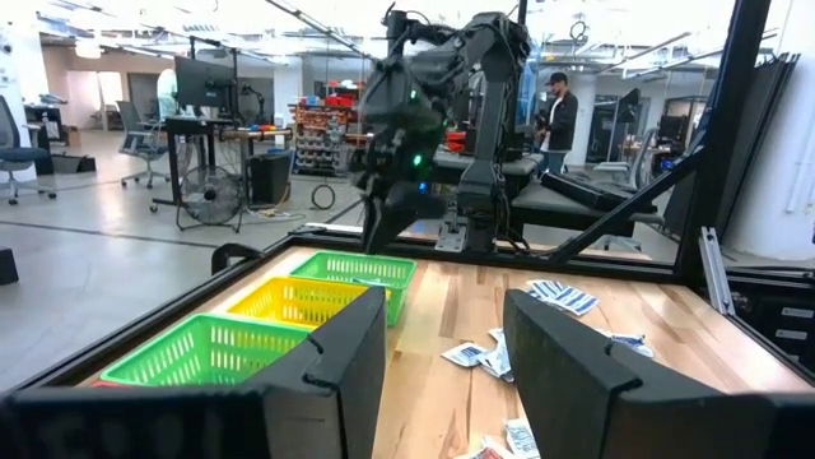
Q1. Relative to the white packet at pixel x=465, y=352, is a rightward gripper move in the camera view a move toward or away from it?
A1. Toward.

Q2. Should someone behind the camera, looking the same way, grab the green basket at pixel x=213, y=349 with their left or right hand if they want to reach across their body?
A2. Right.

